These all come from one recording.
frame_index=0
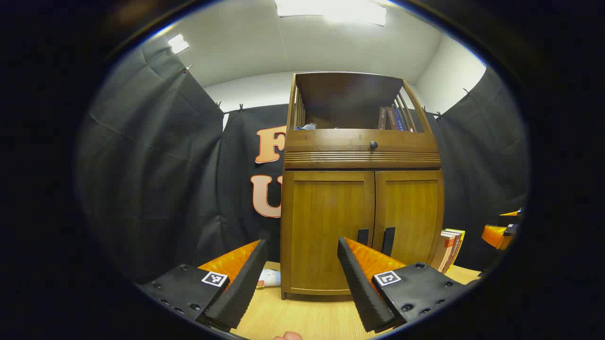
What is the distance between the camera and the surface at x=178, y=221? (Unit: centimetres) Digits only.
59.8
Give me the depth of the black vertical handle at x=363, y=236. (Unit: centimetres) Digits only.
36.9
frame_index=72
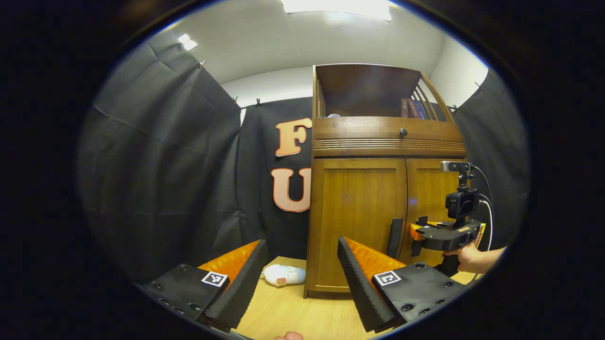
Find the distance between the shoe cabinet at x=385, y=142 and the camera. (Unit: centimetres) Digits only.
41.0
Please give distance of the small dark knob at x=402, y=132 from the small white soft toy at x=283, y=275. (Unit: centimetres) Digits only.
73.9
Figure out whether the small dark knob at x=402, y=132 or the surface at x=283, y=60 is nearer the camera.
small dark knob at x=402, y=132
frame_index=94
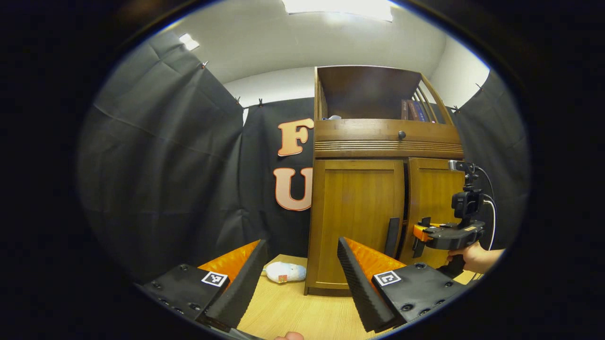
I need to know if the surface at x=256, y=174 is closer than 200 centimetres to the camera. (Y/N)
Y
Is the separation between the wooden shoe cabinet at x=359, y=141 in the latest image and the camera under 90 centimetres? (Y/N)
Y
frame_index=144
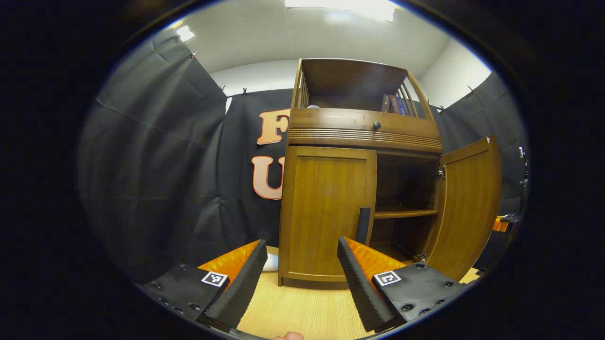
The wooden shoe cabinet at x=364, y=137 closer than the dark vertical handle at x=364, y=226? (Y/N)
N
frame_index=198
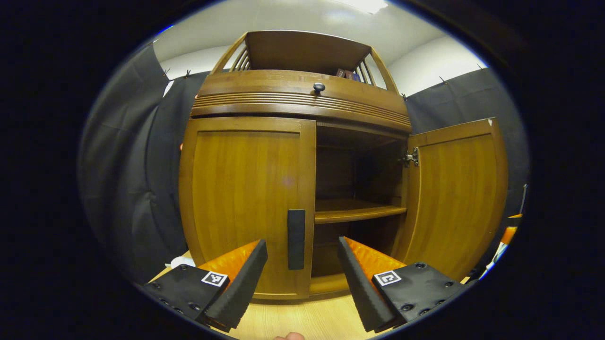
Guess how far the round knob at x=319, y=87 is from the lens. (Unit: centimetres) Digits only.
28.7
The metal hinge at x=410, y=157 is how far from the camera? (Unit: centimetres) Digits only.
33.9
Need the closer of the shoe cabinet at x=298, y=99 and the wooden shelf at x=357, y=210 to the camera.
shoe cabinet
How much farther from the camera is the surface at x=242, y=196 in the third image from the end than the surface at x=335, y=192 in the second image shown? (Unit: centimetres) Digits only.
58.5
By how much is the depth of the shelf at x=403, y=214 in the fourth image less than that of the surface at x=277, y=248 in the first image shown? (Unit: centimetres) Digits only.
48.2
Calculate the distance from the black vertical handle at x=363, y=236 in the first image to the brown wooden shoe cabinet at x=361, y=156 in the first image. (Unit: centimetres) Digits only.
28.0
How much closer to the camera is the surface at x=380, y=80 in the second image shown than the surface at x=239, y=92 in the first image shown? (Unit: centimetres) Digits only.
100.5
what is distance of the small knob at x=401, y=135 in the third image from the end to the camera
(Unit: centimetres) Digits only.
39.4
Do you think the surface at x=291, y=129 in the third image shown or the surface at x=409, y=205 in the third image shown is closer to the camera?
surface at x=409, y=205 in the third image shown
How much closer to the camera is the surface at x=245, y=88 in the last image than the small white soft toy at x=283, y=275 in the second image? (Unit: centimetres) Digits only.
20.8
